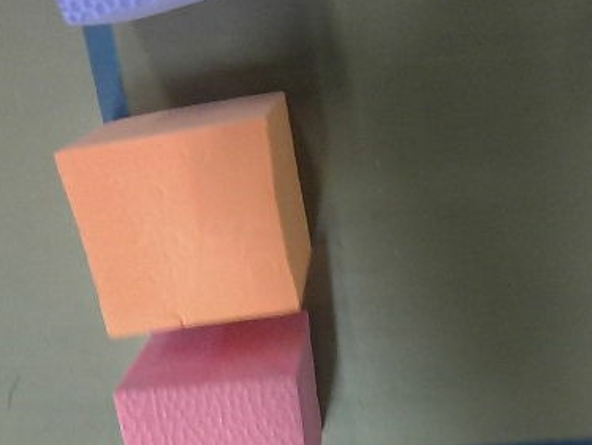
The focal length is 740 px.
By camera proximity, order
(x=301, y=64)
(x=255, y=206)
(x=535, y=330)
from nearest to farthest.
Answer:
(x=255, y=206) → (x=301, y=64) → (x=535, y=330)

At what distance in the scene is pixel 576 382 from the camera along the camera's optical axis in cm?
28.6

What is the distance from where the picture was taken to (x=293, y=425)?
23.5 centimetres

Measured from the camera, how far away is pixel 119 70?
10.34 inches

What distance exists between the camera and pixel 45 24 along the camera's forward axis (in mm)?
259

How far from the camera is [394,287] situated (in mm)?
279

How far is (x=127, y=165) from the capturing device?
0.720 feet

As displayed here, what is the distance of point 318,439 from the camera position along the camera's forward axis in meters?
0.285

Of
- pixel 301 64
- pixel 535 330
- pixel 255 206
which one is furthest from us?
pixel 535 330

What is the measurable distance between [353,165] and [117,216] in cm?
8.7

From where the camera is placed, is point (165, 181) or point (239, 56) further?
point (239, 56)

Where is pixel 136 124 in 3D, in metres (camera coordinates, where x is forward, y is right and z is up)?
(0.246, -0.052, 0.032)

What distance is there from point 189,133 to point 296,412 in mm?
93

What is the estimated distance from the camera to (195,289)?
0.228 metres

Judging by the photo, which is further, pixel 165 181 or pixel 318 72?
pixel 318 72

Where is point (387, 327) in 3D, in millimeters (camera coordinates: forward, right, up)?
(285, 35, -41)

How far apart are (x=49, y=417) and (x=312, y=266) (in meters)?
0.131

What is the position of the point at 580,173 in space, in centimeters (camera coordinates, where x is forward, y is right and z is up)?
(26.0, 10.0, 1.7)

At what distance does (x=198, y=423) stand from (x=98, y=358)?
78 millimetres

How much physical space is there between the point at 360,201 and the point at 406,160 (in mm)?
22

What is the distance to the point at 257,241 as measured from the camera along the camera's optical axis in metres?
0.223

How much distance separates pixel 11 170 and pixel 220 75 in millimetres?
86

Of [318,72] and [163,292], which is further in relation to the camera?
[318,72]
